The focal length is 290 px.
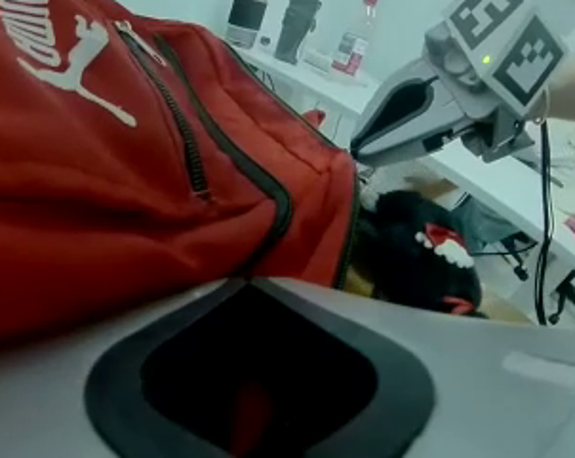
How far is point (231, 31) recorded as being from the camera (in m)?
0.593

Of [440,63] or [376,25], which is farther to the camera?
[376,25]

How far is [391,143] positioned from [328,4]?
1083 mm

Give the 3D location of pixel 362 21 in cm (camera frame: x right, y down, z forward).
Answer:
(19.1, -45.3, 54.0)

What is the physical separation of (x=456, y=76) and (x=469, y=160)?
33.6 cm

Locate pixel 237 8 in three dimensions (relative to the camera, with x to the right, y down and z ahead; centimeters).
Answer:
(-10.9, -53.5, 55.7)

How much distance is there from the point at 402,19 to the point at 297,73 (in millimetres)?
1241

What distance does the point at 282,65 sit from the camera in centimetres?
60.3

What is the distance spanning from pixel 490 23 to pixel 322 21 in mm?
1085

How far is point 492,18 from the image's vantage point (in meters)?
0.157

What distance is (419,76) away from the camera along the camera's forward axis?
23.3 cm

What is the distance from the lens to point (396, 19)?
4.270 feet

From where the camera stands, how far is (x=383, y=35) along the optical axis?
136.6 cm

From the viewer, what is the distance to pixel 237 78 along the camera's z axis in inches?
8.85

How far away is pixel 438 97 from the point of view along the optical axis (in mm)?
217

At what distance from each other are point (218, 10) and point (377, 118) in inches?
27.46

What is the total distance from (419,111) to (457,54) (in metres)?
0.057

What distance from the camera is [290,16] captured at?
0.576 meters

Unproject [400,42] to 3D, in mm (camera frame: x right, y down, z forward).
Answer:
(687, -999, 1374)
